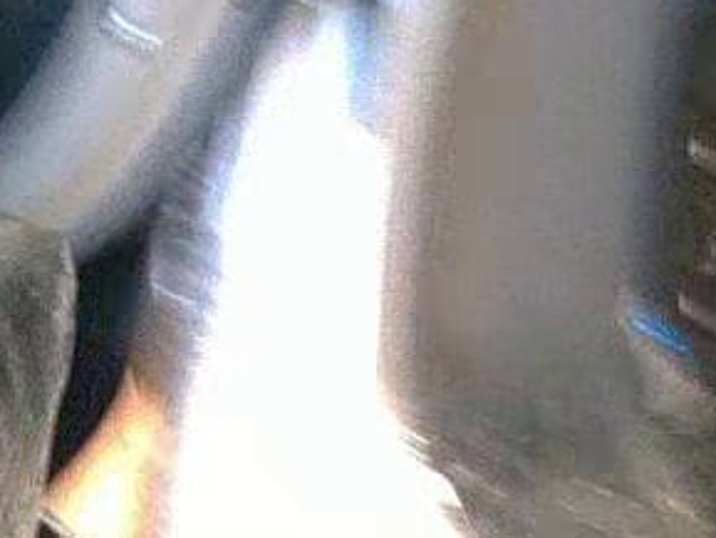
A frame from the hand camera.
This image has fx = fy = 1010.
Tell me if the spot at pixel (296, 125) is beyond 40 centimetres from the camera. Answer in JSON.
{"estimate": false}
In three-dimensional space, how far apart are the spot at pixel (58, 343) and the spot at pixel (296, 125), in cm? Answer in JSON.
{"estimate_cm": 18.1}
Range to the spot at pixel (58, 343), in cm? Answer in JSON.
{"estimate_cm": 8.9}
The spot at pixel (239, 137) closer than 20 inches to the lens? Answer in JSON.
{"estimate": true}
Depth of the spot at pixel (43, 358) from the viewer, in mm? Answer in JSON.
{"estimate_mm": 82}
